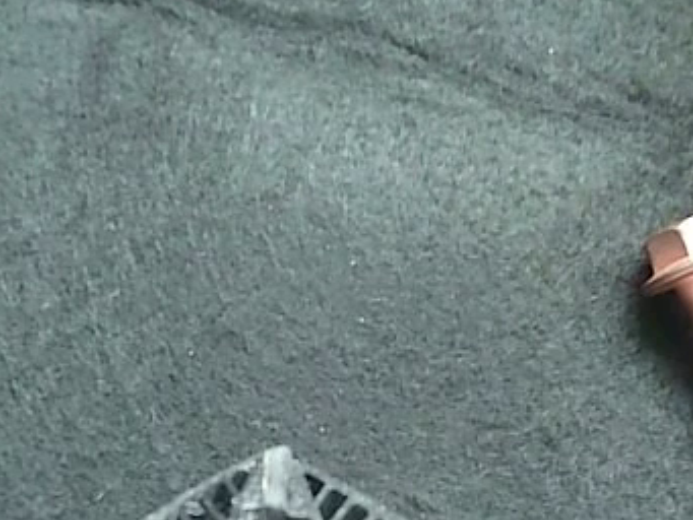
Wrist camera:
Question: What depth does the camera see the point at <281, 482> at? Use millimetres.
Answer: 115 mm

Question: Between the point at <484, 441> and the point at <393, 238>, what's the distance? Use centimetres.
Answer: 3.8 cm

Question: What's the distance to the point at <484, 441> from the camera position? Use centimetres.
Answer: 15.5 cm

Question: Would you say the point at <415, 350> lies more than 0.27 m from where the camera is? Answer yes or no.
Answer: no

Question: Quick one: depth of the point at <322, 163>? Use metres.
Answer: 0.164 m

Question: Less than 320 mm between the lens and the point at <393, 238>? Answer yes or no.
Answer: yes

